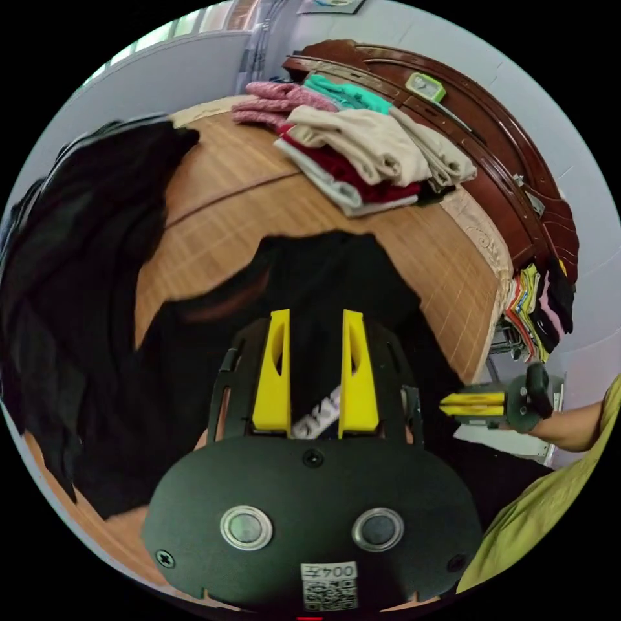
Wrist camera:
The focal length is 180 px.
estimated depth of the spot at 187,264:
277 mm
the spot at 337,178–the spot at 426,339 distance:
404 mm
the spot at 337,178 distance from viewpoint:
338 mm
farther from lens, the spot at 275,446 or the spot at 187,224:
The spot at 187,224
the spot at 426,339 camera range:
343 mm
